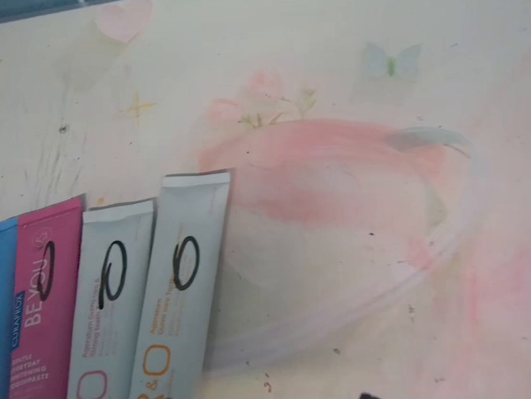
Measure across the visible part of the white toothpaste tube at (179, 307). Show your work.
Real size ≈ 3.9 cm
Endpoints: (143, 302), (209, 312)
Apparent size = √((209 − 143)² + (312 − 302)²) = 67 px
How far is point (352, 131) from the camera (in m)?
0.219
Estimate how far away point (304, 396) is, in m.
0.171
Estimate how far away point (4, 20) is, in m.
0.325
